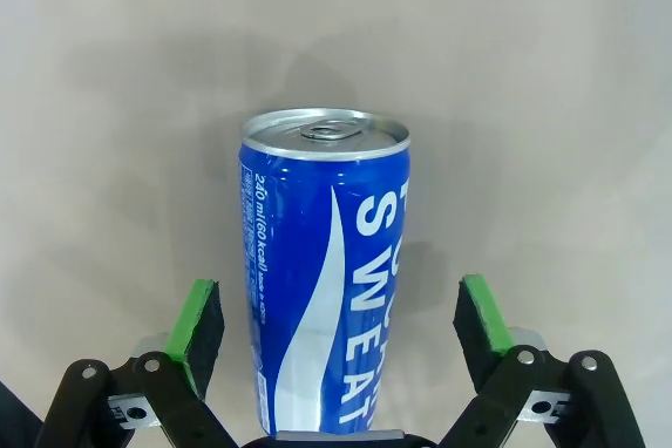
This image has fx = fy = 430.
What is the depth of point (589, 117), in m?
0.137
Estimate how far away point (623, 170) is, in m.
0.143
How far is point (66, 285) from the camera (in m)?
0.191
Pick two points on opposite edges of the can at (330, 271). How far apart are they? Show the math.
True span ≈ 4.4 cm
Edges: (246, 271), (396, 271)
Apparent span = 396 - 246 = 150 px
